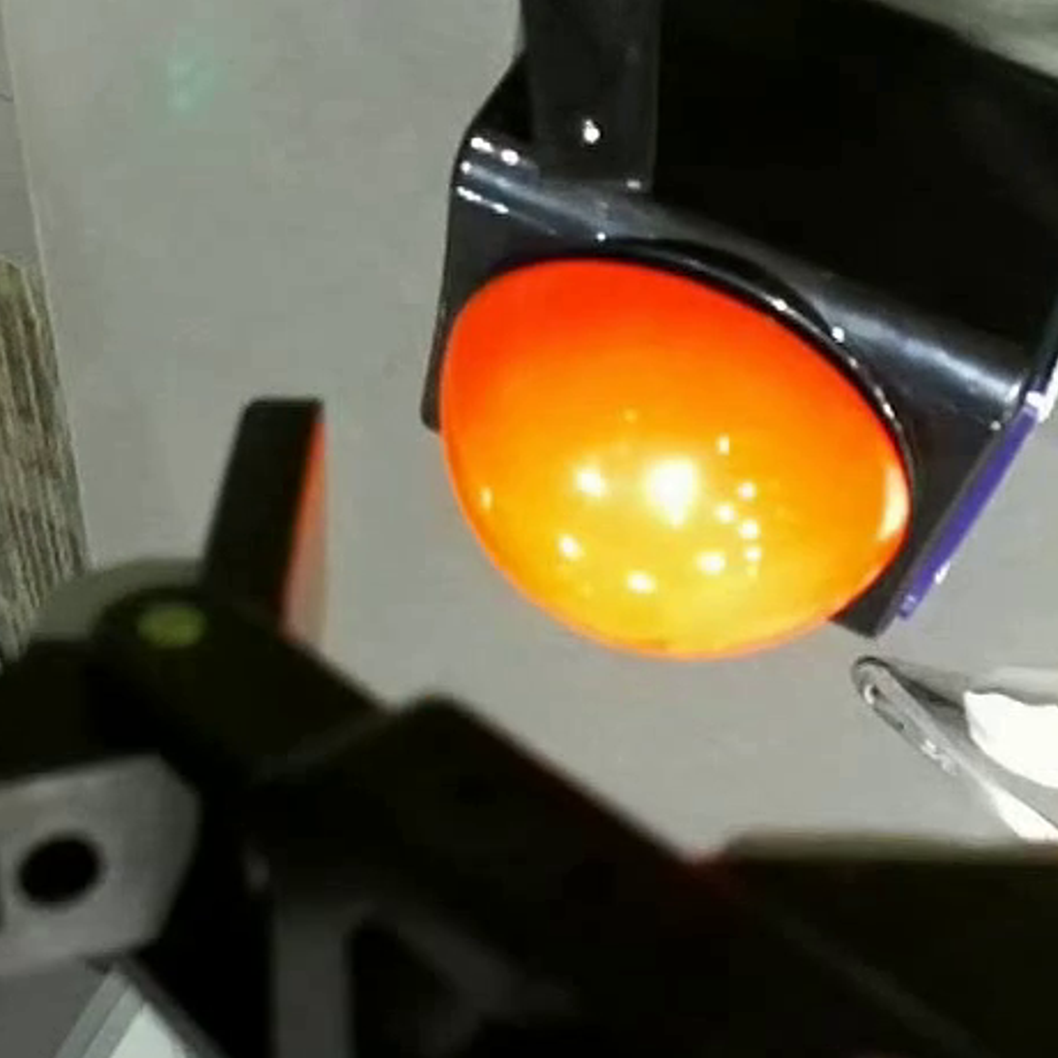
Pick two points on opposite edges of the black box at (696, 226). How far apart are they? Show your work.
Real span ≈ 10.8 cm
Edges: (475, 119), (1052, 399)
Span in pixels = √((1052 - 475)² + (399 - 119)²) = 641 px
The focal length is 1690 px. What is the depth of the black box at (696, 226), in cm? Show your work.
Depth = focal length × real span / span in pixels = 1690 × 10.8 / 641 = 28.5 cm
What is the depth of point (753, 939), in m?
0.08
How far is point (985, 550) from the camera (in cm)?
42.5
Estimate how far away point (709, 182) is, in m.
0.29
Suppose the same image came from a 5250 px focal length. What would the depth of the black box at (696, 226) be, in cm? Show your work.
Depth = focal length × real span / span in pixels = 5250 × 10.8 / 641 = 88.5 cm
